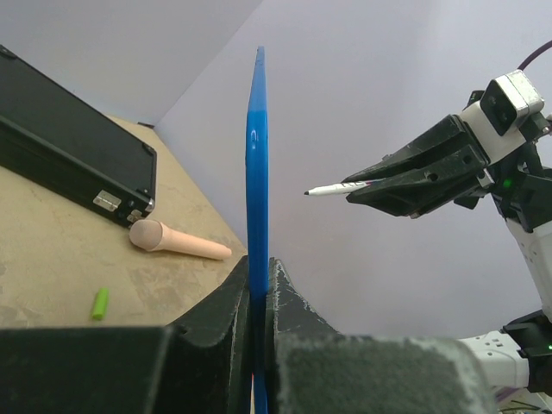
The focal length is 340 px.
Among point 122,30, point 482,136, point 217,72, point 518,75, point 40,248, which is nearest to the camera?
point 518,75

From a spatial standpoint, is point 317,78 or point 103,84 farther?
point 317,78

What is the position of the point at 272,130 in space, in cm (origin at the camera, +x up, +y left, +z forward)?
(20.3, 2.2, 86.4)

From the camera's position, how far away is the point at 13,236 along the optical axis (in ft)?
1.217

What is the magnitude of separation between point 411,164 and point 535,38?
2.024 ft

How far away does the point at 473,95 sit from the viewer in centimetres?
38.3

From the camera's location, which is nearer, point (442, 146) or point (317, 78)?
point (442, 146)

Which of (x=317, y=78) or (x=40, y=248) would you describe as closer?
(x=40, y=248)

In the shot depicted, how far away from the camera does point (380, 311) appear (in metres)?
0.780

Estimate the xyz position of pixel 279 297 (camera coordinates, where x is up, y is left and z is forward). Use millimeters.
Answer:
(-24, 0, 93)

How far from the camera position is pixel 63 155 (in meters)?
0.442

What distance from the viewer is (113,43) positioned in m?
0.681

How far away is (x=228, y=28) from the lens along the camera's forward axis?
2.858 feet

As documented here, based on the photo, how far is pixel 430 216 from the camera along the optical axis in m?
0.749

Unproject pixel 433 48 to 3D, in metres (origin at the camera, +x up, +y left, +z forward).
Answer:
(0.363, -0.342, 0.750)

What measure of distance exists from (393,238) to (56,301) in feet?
2.137

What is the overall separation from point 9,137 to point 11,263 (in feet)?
0.546

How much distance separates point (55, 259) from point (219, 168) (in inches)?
21.80

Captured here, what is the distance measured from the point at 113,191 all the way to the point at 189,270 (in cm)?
18.5

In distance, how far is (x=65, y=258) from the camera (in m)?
0.403

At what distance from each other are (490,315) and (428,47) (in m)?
0.606

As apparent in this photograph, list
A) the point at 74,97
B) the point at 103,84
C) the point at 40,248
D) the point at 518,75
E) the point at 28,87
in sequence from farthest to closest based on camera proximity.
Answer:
the point at 103,84
the point at 74,97
the point at 28,87
the point at 40,248
the point at 518,75

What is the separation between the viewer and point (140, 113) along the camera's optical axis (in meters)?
0.878
